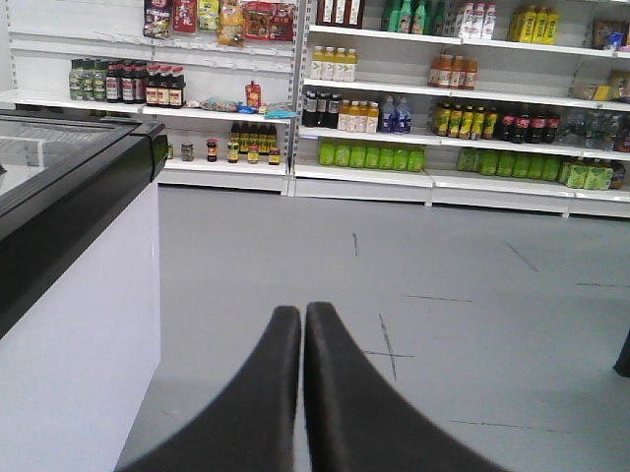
### Estimate the camera's range to the spot at pixel 354,144. (Unit: feet) Round it. Answer in a sentence.
The camera depth at the spot at pixel 354,144 is 10 ft.

### Find out if the spot at pixel 196,154 is farther than 5 ft from the camera
(yes/no)
yes

### How far off is the spot at pixel 498,297 from whoever took this picture in feet? Round it. Answer in a sentence.
In camera coordinates, the spot at pixel 498,297 has a depth of 7 ft.

### Can you estimate how far the spot at pixel 354,144 is from the spot at pixel 498,297 in feet? Round it. Answer in a sentence.
The Euclidean distance from the spot at pixel 498,297 to the spot at pixel 354,144 measures 5 ft.

### What's the range from the camera to the spot at pixel 583,91 in feet? Round it. Answer in a sentence.
The spot at pixel 583,91 is at a depth of 10 ft.

